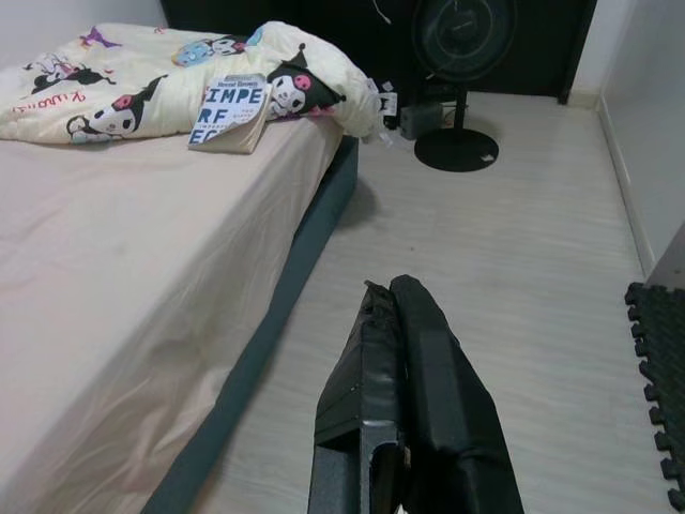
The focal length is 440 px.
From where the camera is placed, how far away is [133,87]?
1.08 meters

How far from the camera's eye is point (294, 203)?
100.4 centimetres

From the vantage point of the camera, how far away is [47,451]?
510 millimetres

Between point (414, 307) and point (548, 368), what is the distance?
105.6 centimetres

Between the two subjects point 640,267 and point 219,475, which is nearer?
point 219,475

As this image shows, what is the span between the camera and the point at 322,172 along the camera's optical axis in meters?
1.14

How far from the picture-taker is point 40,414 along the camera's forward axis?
537 millimetres

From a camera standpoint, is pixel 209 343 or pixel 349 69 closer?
pixel 209 343

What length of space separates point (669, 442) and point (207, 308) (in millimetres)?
926

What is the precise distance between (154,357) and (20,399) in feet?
0.53

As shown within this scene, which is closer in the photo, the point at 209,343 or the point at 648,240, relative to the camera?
the point at 209,343

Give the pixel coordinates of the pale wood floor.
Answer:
[535,278]

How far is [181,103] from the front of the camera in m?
0.95

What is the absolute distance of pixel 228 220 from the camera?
2.634 feet

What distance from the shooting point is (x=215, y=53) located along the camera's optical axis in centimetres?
121.4

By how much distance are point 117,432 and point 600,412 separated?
910mm

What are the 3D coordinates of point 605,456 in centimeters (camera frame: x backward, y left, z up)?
(-85.7, -50.4, -38.8)

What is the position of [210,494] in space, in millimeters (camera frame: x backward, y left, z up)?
(-843, 262, -454)
